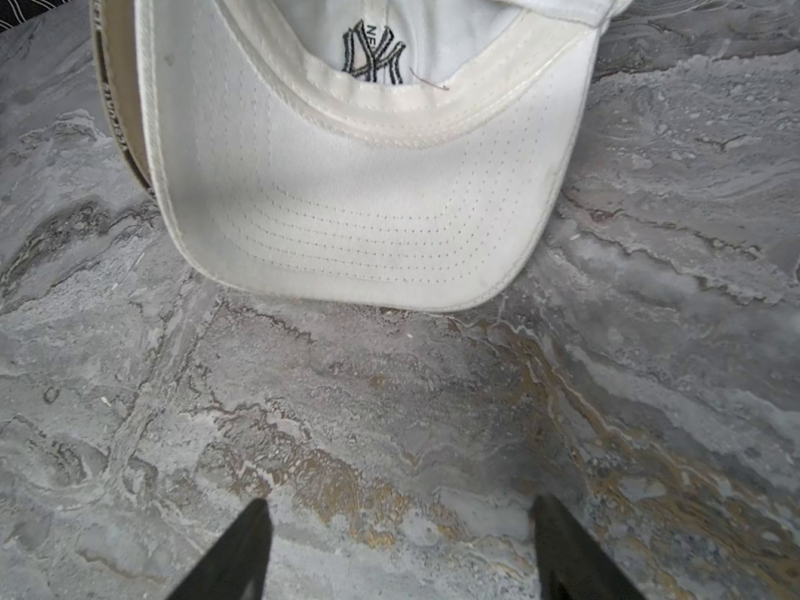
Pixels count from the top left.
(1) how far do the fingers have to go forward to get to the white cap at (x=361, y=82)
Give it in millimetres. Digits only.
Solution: 149
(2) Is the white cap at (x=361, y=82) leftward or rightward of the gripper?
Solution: left
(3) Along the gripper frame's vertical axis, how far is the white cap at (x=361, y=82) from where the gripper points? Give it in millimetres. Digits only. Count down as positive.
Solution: -86
